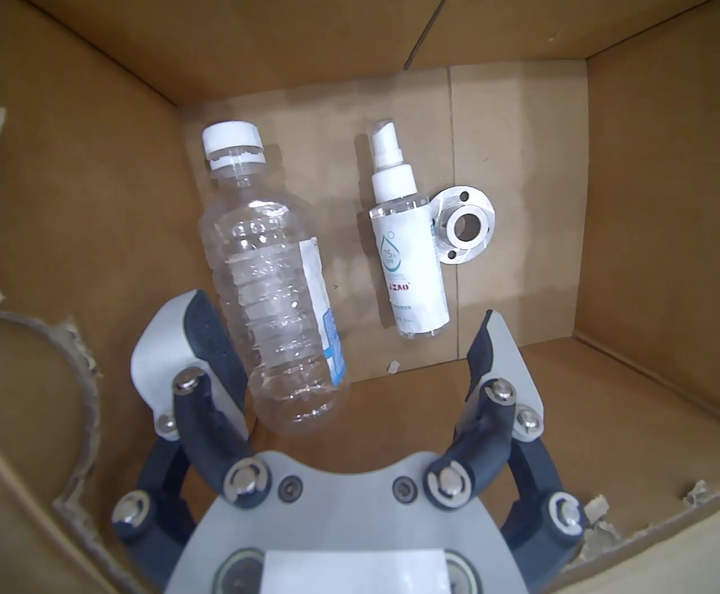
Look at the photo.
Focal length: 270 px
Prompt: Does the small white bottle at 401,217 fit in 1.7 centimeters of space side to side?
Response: No

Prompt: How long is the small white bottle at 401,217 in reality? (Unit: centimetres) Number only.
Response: 14.3

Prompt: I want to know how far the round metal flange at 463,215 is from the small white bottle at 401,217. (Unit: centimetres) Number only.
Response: 5.4

